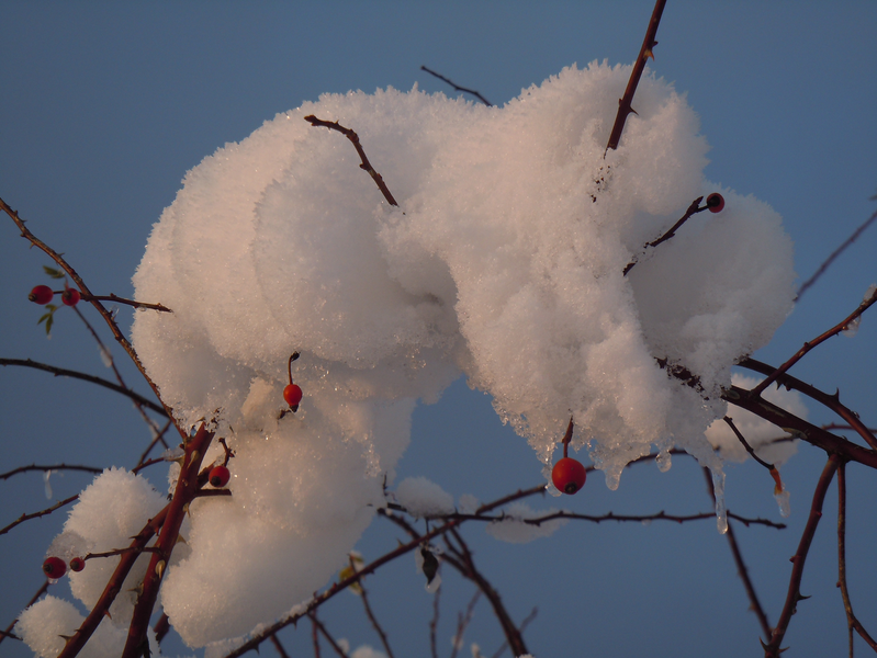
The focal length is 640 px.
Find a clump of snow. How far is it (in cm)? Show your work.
Pixel: (431, 310)
Edge pixels: (75, 524), (728, 190)
Span in the image = √((728 − 75)² + (524 − 190)²) = 733 px
Actual span ≈ 25.0 cm
Depth = focal length × actual span / span in the image = 640 × 25.0 / 733 = 21.8 cm
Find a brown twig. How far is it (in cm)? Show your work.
Pixel: (801, 557)
Edge pixels: (771, 656), (834, 454)
Span in the image = √((834 − 771)² + (656 − 454)²) = 212 px
Actual span ≈ 7.8 cm
Depth = focal length × actual span / span in the image = 640 × 7.8 / 212 = 23.5 cm
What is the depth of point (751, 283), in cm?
20.7
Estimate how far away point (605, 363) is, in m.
0.185
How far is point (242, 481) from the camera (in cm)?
29.9
